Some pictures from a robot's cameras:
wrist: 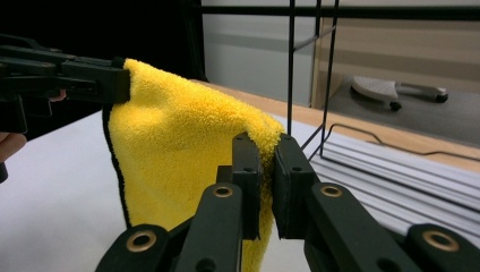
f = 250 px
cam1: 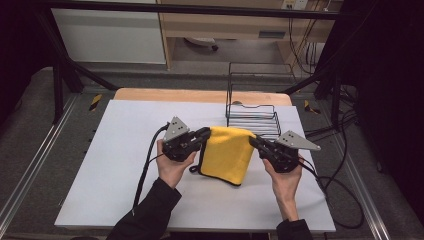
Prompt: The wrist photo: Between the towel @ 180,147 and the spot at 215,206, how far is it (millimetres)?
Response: 86 mm

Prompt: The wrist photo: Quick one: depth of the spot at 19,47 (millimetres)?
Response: 183 mm

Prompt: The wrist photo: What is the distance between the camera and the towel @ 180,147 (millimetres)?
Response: 144 mm

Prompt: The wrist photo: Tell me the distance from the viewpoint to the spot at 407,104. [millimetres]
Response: 1665 mm

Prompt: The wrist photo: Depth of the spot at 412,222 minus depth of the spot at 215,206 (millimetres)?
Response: 214 mm

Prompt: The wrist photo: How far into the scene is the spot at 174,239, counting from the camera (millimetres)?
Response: 61 mm

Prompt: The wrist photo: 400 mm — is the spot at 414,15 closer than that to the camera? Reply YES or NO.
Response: NO

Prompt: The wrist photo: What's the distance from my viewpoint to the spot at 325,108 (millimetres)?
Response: 335 mm

